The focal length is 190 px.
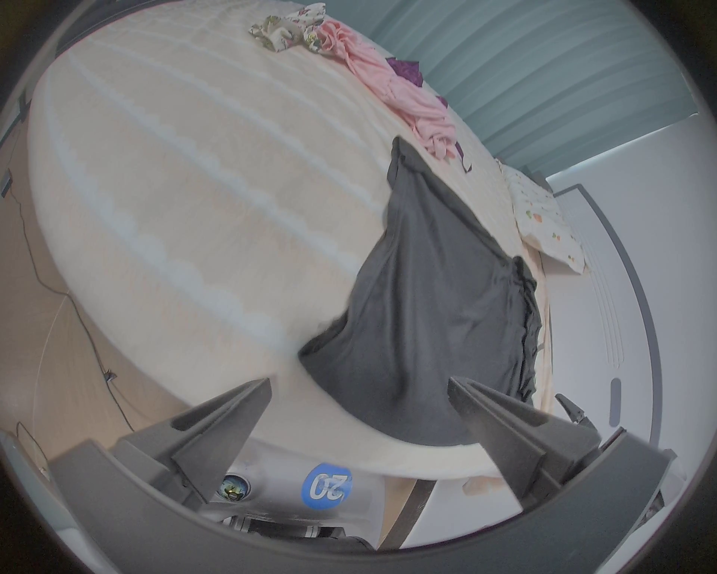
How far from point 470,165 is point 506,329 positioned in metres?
0.470

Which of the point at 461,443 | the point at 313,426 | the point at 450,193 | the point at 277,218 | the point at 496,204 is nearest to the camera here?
the point at 313,426

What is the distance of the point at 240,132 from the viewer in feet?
0.419

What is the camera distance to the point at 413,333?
0.551ft

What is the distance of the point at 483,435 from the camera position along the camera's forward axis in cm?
5.7

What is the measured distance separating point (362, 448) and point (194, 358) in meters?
0.135

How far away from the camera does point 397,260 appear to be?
0.584 feet

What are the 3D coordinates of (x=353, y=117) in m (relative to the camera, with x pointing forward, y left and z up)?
(0.213, 0.006, 0.232)

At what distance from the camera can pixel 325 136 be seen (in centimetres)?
17.9

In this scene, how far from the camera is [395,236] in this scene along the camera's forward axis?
18.4 cm

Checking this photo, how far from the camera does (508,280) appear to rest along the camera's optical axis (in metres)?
0.348

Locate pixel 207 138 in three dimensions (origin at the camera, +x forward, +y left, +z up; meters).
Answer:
(0.110, 0.125, 0.123)

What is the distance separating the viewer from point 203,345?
0.090 m

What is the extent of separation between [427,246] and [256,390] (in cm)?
20.3

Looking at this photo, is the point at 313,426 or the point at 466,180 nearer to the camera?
the point at 313,426

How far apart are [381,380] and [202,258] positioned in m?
0.151

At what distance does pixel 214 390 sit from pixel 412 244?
20.3 cm

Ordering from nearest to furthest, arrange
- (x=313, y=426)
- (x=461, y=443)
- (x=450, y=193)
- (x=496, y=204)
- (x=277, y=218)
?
(x=313, y=426) → (x=277, y=218) → (x=461, y=443) → (x=450, y=193) → (x=496, y=204)

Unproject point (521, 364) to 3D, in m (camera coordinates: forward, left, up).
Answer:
(0.325, -0.358, -0.168)

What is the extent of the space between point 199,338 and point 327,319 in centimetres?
8.3

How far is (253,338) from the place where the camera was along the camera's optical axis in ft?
0.349

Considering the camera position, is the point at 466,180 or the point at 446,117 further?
the point at 466,180

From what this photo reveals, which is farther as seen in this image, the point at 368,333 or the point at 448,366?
the point at 448,366
